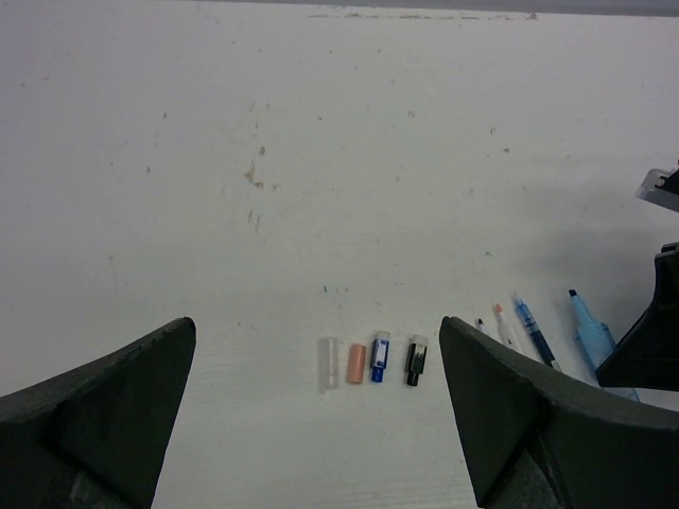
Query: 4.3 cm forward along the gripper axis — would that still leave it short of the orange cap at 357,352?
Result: yes
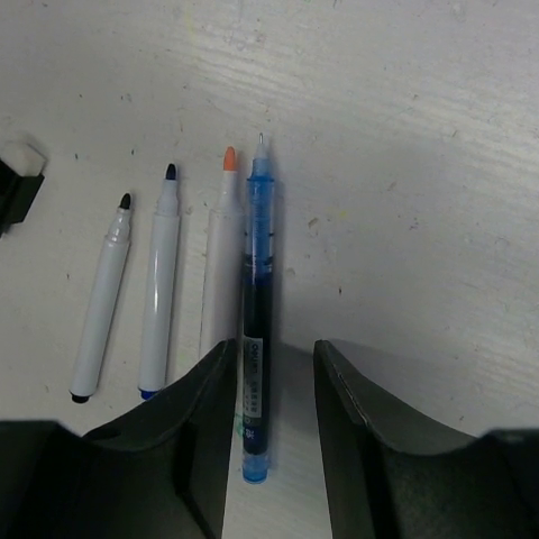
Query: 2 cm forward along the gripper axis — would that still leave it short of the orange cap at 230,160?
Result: yes
